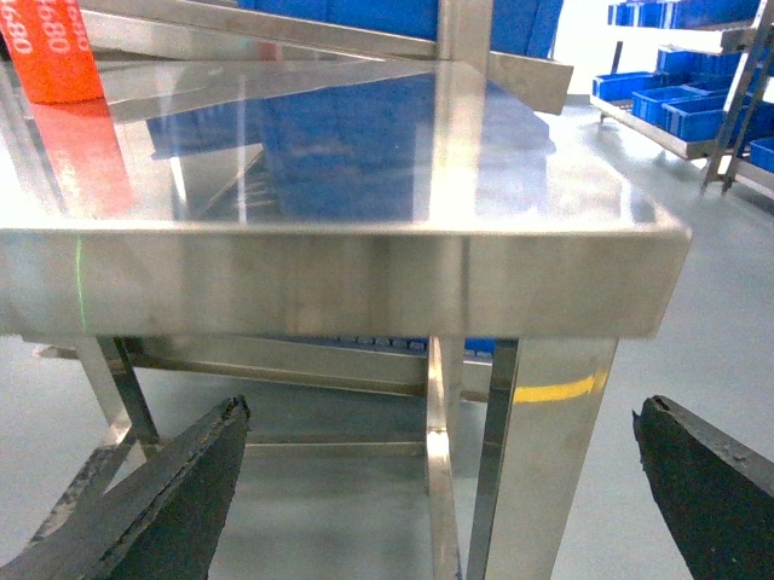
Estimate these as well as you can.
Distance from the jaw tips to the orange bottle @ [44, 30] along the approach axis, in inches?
About 12.4 inches.
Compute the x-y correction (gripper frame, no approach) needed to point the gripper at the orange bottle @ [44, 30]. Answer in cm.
Go 26.6 centimeters to the left and 6.5 centimeters up.
